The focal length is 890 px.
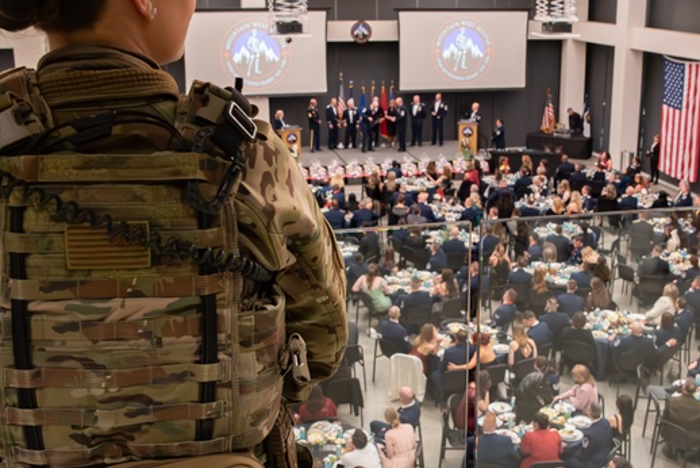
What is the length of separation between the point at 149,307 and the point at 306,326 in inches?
10.6

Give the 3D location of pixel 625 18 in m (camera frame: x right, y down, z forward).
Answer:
(5.62, -4.40, 17.86)

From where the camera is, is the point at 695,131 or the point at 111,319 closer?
the point at 111,319

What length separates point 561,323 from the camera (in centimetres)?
339

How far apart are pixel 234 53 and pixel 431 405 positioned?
60.8 ft

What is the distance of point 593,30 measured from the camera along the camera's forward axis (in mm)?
19695

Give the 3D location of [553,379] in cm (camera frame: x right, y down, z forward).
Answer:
(77, 55, 331)

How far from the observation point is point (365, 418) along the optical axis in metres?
2.57

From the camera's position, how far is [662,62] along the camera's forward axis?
57.5ft

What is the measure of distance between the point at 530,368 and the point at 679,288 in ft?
4.31

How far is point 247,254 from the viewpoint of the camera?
1.21 m

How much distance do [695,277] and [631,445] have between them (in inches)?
35.0

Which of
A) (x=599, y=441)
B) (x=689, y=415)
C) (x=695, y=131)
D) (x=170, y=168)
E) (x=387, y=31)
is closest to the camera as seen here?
(x=170, y=168)

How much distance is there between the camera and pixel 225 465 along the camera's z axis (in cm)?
117

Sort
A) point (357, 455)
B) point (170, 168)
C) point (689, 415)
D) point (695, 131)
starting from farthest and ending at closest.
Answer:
point (695, 131) > point (689, 415) > point (357, 455) > point (170, 168)

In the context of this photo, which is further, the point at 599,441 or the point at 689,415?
the point at 689,415

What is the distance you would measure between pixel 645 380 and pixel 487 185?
10346 mm

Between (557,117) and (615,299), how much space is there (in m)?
19.0

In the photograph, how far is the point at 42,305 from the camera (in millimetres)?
1157

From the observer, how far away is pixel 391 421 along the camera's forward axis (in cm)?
263

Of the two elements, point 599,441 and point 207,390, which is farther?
point 599,441

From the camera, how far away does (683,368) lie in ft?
12.8

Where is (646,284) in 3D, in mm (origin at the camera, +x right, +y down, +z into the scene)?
(1386, 237, 4065)
